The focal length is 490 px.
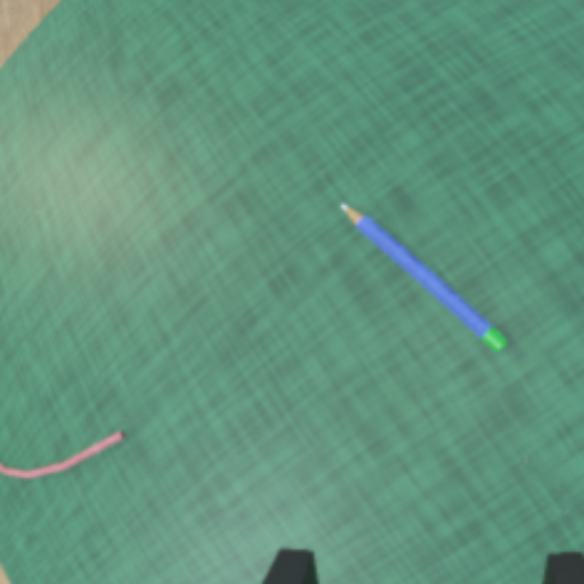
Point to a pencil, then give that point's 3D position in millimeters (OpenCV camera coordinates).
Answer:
(429,280), at (65, -6, 225)

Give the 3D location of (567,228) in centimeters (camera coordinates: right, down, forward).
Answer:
(13.1, -3.6, 21.0)

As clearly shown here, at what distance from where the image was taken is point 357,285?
0.803 feet

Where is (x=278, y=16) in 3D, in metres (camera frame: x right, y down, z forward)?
(-0.021, -0.184, 0.295)

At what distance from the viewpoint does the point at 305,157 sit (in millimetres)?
268

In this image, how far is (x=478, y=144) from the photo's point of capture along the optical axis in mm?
233

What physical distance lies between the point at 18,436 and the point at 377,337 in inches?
11.34

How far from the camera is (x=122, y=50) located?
34.6cm

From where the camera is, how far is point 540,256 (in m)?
0.213

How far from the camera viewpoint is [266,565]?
0.797 ft

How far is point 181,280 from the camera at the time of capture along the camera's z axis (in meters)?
0.285

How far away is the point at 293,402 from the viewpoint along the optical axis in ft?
0.816
